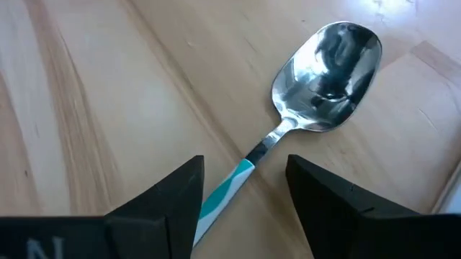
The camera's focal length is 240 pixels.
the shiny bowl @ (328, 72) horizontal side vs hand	right
